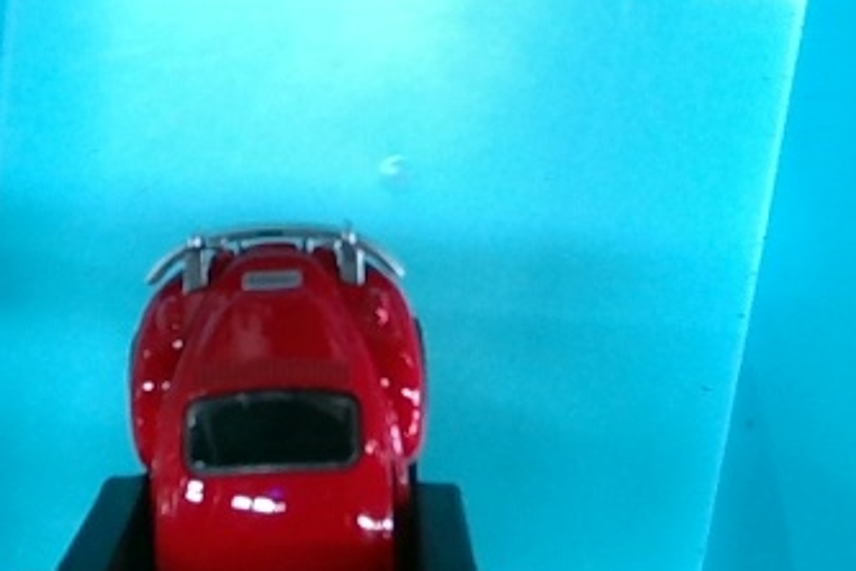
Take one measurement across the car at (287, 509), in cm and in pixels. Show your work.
True span ~ 3.4 cm
Edges: (152, 509), (407, 509)
Span in pixels = 407 - 152 = 255 px
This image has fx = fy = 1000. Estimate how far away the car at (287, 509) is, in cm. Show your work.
Depth = focal length * true span / span in pixels = 1000 * 3.4 / 255 = 13.3 cm
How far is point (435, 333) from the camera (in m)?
0.280
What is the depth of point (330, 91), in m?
0.271
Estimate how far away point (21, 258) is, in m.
0.269
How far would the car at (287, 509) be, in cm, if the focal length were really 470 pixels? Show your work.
Depth = focal length * true span / span in pixels = 470 * 3.4 / 255 = 6.3 cm
